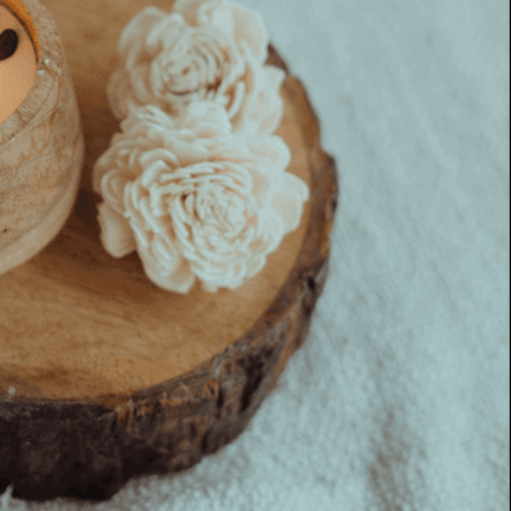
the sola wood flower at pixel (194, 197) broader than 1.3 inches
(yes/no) Yes.
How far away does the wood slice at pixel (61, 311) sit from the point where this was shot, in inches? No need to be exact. 18
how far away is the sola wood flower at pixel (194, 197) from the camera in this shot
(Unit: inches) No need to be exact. 17
